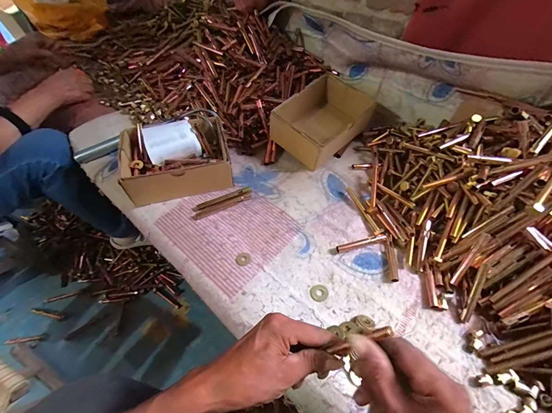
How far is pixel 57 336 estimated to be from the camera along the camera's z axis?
822 mm

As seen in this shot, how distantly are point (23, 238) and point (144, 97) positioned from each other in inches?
29.71

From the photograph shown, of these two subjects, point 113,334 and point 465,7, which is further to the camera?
point 113,334

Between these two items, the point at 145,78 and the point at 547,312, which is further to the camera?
the point at 145,78

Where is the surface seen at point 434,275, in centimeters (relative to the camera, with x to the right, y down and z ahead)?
(23.9, 10.4, 42.3)

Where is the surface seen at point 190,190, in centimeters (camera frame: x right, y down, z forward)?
(-15.8, -3.0, 52.0)

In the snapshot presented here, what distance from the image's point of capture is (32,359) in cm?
77.8

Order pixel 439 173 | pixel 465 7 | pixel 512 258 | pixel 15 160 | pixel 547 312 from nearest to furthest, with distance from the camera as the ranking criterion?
1. pixel 547 312
2. pixel 512 258
3. pixel 439 173
4. pixel 465 7
5. pixel 15 160

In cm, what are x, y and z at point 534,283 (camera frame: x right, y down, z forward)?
(33.3, 10.0, 36.1)

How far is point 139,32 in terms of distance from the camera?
986 millimetres

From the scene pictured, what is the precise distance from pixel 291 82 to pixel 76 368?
968 millimetres

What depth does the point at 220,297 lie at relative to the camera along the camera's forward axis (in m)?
0.407

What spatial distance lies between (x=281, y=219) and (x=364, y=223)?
5.70 inches

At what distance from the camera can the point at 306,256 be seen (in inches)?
17.74

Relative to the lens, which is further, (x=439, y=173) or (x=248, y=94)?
(x=248, y=94)

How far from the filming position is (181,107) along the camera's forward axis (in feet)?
2.183

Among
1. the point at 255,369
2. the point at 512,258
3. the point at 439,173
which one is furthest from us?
the point at 439,173

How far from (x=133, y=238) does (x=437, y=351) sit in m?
0.870

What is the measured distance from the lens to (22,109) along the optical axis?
62.0 centimetres

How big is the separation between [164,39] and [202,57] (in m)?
0.273

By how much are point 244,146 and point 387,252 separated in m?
0.371

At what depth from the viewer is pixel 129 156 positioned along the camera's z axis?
0.514 m

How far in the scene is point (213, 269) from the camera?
432 mm
